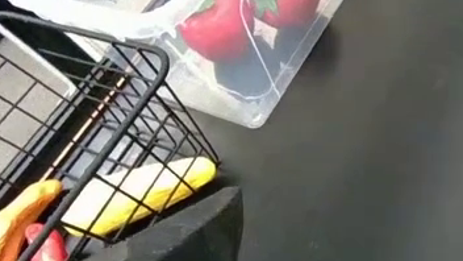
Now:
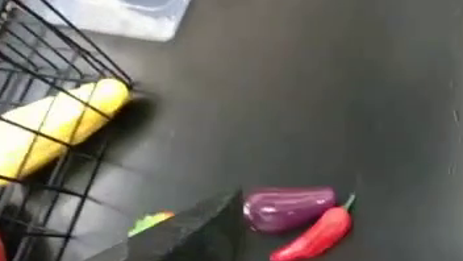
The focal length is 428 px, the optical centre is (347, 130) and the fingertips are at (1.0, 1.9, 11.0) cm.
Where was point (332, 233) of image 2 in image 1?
out of view
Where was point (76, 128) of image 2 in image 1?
[168, 199]
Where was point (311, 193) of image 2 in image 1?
out of view
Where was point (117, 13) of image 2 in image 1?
[217, 97]
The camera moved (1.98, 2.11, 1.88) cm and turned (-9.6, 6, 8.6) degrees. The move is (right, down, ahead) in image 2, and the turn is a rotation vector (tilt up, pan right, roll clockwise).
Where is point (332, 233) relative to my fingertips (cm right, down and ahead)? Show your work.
Match in image 1: out of view, so can't triangulate
Depth ≈ 24.1 cm
Right of the camera = (x − centre x) × depth / focal length = (332 − 347) × 24.1 / 428 = -0.8 cm
Down from the camera = (y − centre y) × depth / focal length = (233 − 130) × 24.1 / 428 = 5.8 cm
From the fingertips = (right, down, depth) − fingertips = (-0.8, 5.8, 24.1) − (1.0, 1.9, 11.0) = (-1.8, 3.9, 13.1) cm
Would the fingertips close on that exact spot? no
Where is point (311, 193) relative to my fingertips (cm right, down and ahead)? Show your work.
Match in image 1: out of view, so can't triangulate
Depth ≈ 25.1 cm
Right of the camera = (x − centre x) × depth / focal length = (311 − 347) × 25.1 / 428 = -2.1 cm
Down from the camera = (y − centre y) × depth / focal length = (193 − 130) × 25.1 / 428 = 3.7 cm
From the fingertips = (right, down, depth) − fingertips = (-2.1, 3.7, 25.1) − (1.0, 1.9, 11.0) = (-3.1, 1.8, 14.1) cm
Would the fingertips close on that exact spot? no
